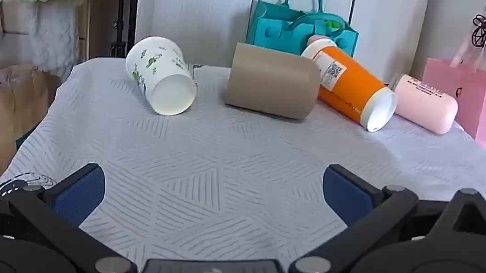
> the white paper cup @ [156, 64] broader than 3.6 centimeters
yes
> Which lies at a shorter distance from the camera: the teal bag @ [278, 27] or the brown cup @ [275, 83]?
the brown cup
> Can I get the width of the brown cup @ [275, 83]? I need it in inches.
2.8 inches
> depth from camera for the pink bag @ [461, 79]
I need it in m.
0.827 meters
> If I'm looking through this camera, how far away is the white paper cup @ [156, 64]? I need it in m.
0.360 meters
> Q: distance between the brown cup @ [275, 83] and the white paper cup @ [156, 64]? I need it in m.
0.132 meters
